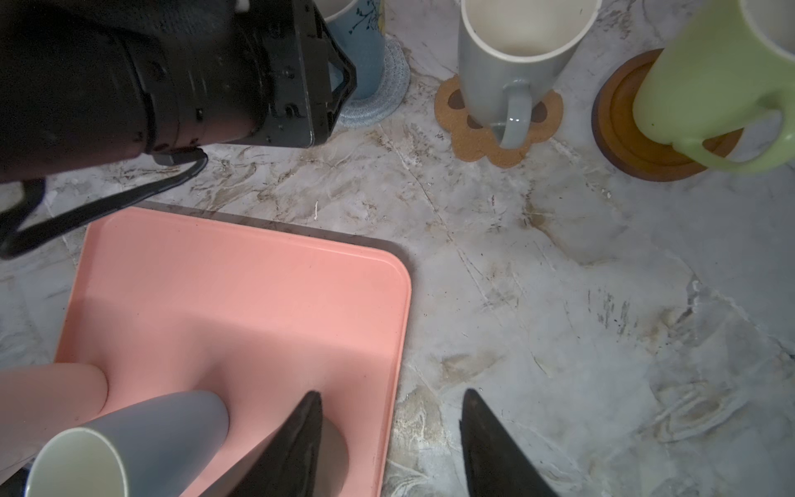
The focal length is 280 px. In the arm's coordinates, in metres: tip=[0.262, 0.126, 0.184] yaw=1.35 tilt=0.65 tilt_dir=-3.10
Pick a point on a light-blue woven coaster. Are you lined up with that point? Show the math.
Light-blue woven coaster: at (390, 98)
Going straight down, the gripper lands at: (424, 333)
Offset right in the image ≈ -0.030 m
Offset up in the image ≈ 0.221 m
Image right, in the arm's axes = (cos(yaw), sin(yaw)) = (cos(1.35), sin(1.35)) = (0.219, 0.976)
Image up, in the arm's axes = (-sin(yaw), cos(yaw)) = (-0.976, 0.219)
Move = offset right × image right + offset up × image up = -0.030 × (0.219, 0.976) + 0.221 × (-0.976, 0.219) = (-0.222, 0.019) m
Goal = tip + move = (0.262, 0.126) + (-0.222, 0.019) = (0.040, 0.145) m
Length of the move = √((-0.222)² + 0.019²) = 0.223 m
Lined up (within 0.02 m)? 0.223 ≥ 0.02, so no
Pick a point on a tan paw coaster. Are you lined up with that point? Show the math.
Tan paw coaster: at (477, 141)
Going straight down, the gripper lands at: (424, 333)
Offset right in the image ≈ 0.054 m
Offset up in the image ≈ 0.169 m
Image right, in the arm's axes = (cos(yaw), sin(yaw)) = (cos(1.35), sin(1.35)) = (0.219, 0.976)
Image up, in the arm's axes = (-sin(yaw), cos(yaw)) = (-0.976, 0.219)
Move = offset right × image right + offset up × image up = 0.054 × (0.219, 0.976) + 0.169 × (-0.976, 0.219) = (-0.153, 0.090) m
Goal = tip + move = (0.262, 0.126) + (-0.153, 0.090) = (0.109, 0.216) m
Length of the move = √((-0.153)² + 0.090²) = 0.178 m
Lined up (within 0.02 m)? 0.178 ≥ 0.02, so no
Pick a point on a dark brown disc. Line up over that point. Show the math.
Dark brown disc: at (620, 129)
Going straight down, the gripper lands at: (424, 333)
Offset right in the image ≈ 0.175 m
Offset up in the image ≈ 0.167 m
Image right, in the arm's axes = (cos(yaw), sin(yaw)) = (cos(1.35), sin(1.35)) = (0.219, 0.976)
Image up, in the arm's axes = (-sin(yaw), cos(yaw)) = (-0.976, 0.219)
Move = offset right × image right + offset up × image up = 0.175 × (0.219, 0.976) + 0.167 × (-0.976, 0.219) = (-0.125, 0.207) m
Goal = tip + move = (0.262, 0.126) + (-0.125, 0.207) = (0.137, 0.333) m
Length of the move = √((-0.125)² + 0.207²) = 0.242 m
Lined up already (within 0.02 m)? 0.242 ≥ 0.02, so no
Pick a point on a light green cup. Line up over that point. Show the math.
Light green cup: at (704, 73)
Going straight down, the gripper lands at: (424, 333)
Offset right in the image ≈ 0.180 m
Offset up in the image ≈ 0.159 m
Image right, in the arm's axes = (cos(yaw), sin(yaw)) = (cos(1.35), sin(1.35)) = (0.219, 0.976)
Image up, in the arm's axes = (-sin(yaw), cos(yaw)) = (-0.976, 0.219)
Move = offset right × image right + offset up × image up = 0.180 × (0.219, 0.976) + 0.159 × (-0.976, 0.219) = (-0.116, 0.211) m
Goal = tip + move = (0.262, 0.126) + (-0.116, 0.211) = (0.146, 0.337) m
Length of the move = √((-0.116)² + 0.211²) = 0.241 m
Lined up already (within 0.02 m)? 0.241 ≥ 0.02, so no
